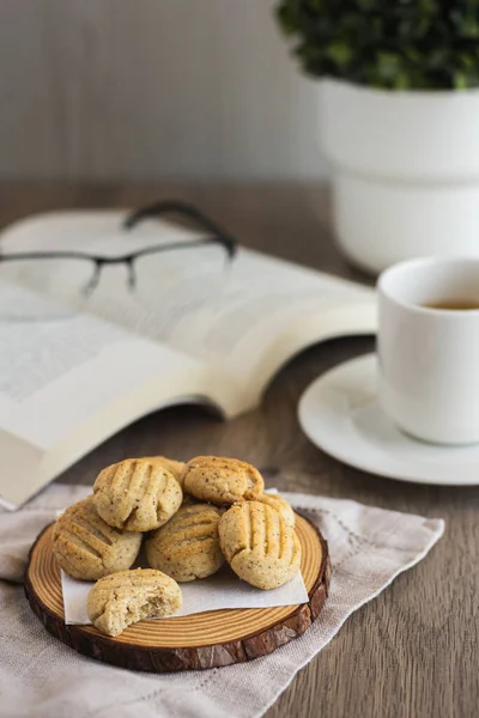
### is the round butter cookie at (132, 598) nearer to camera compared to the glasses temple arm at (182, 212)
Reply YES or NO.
YES

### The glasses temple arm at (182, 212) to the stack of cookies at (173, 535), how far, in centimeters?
Roughly 45.3 cm in a straight line.

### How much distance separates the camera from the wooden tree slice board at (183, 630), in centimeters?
Its depth is about 59.0 cm.

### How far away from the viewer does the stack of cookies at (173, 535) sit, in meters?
Roughly 0.618 m.

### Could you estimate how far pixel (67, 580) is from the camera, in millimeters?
Estimated at 619 mm.

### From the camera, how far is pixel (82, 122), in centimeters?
About 130.9 cm.

